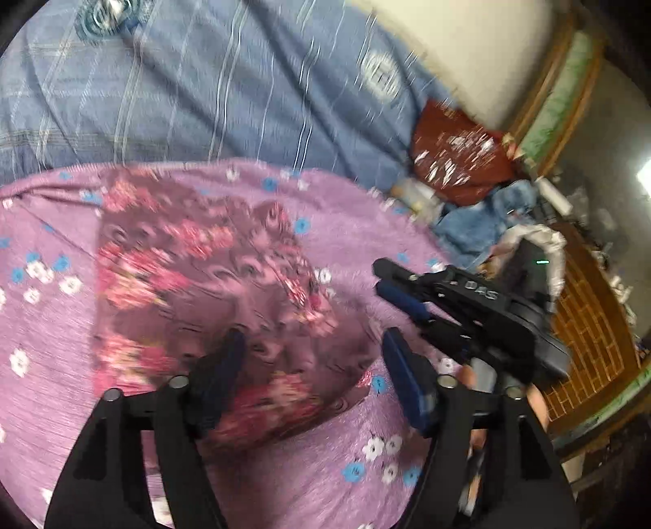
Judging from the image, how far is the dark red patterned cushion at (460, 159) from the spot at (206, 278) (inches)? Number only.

24.1

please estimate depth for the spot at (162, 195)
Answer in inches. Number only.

8.7

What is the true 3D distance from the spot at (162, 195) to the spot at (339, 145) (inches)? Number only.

13.3

